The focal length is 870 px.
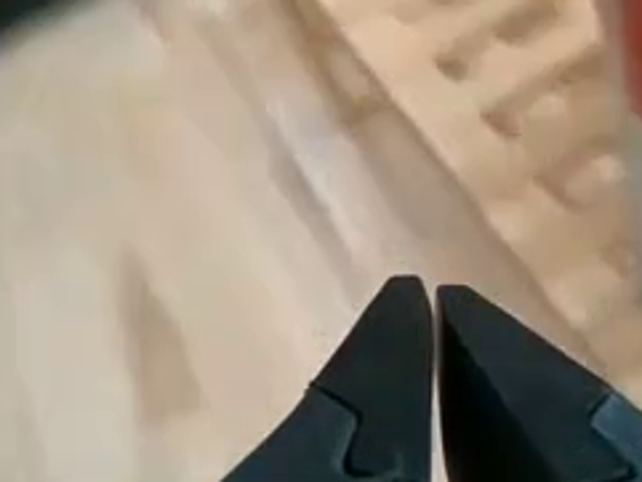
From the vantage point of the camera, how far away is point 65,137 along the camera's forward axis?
21.41 inches

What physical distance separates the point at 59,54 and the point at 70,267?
18.4 centimetres

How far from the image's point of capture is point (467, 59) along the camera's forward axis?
0.801 ft

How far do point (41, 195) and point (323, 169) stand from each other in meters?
0.18

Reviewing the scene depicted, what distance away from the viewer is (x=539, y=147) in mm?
220

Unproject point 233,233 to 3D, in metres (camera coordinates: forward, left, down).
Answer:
(0.459, 0.045, -0.005)

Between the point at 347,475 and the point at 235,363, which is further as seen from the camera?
the point at 235,363

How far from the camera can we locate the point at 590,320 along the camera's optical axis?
192 mm

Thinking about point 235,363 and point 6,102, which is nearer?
point 235,363

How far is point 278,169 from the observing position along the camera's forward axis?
473 millimetres

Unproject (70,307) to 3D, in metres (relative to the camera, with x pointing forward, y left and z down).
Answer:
(0.469, 0.132, 0.034)

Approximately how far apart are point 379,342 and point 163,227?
40.2 centimetres

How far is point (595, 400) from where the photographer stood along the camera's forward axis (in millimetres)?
73

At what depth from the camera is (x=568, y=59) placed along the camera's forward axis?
0.23 m

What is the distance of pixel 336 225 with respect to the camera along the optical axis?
1.443ft

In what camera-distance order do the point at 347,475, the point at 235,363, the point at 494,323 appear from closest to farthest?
the point at 347,475 → the point at 494,323 → the point at 235,363

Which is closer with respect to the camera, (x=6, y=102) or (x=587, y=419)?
(x=587, y=419)

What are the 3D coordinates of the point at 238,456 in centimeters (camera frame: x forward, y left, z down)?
(39.0, 3.6, 9.4)

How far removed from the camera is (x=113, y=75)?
562 millimetres

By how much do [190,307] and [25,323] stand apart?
97mm

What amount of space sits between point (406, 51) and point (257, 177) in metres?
0.23

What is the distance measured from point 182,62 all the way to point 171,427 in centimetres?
24.3

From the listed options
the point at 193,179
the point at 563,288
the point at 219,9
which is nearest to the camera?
the point at 563,288
